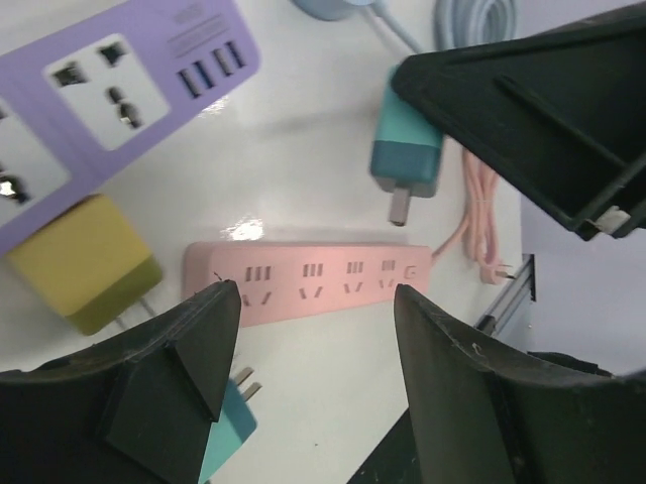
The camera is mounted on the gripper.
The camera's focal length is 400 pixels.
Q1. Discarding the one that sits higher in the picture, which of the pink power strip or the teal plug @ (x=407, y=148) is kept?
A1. The pink power strip

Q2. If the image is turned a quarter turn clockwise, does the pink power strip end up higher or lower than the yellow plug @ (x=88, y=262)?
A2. Lower

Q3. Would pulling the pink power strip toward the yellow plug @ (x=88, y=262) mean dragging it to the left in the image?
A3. Yes

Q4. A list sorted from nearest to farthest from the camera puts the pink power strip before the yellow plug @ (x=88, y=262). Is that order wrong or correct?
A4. Wrong

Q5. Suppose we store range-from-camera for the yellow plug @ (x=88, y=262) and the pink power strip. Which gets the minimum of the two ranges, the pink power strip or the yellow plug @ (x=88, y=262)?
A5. The yellow plug

